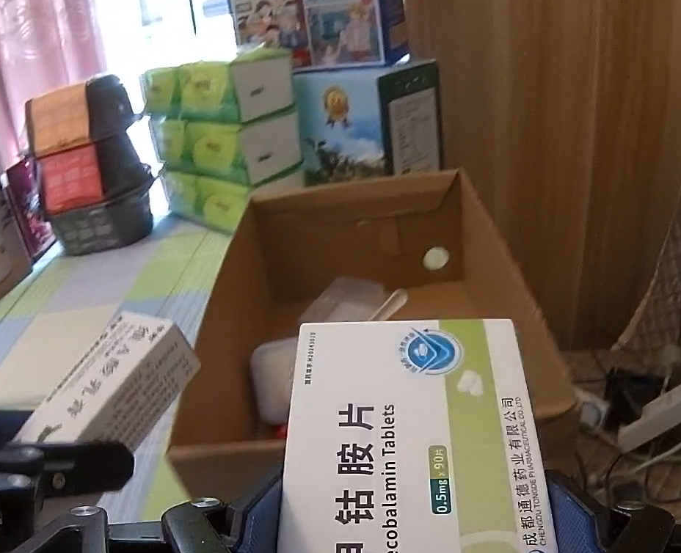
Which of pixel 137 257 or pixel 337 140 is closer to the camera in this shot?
pixel 337 140

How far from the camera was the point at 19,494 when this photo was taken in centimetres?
11.3

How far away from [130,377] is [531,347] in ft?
0.75

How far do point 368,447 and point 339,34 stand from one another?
0.64 meters

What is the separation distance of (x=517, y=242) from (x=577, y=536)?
34.12 inches

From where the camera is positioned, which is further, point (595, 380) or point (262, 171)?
point (595, 380)

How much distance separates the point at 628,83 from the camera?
76.5 centimetres

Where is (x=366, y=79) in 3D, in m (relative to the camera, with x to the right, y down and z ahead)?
(0.026, -0.236, 0.629)

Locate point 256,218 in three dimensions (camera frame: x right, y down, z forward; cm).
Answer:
(-8.3, -5.8, 54.1)

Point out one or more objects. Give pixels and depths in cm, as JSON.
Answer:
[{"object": "ointment box", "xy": [118, 386], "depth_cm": 18.6}]

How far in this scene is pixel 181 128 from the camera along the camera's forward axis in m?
0.73

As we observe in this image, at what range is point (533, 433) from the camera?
0.13 meters

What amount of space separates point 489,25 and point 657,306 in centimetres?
54.0

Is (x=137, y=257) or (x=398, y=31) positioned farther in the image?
(x=137, y=257)

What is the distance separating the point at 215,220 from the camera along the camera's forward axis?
2.513 ft

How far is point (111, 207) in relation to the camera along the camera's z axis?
29.72 inches

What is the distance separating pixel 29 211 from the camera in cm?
79.0

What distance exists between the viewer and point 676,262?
76.8cm
